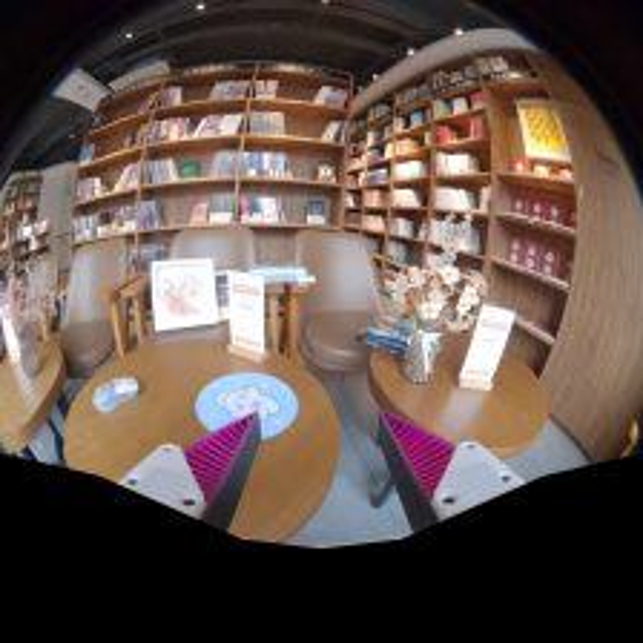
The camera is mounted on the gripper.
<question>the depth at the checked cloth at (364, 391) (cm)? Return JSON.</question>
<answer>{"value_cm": null}</answer>
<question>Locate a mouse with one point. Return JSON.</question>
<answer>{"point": [116, 394]}</answer>
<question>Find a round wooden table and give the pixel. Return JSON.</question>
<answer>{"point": [142, 426]}</answer>
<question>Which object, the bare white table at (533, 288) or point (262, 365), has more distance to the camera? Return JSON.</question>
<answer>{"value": null}</answer>
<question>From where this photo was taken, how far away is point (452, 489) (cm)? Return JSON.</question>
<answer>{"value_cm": 6.5}</answer>
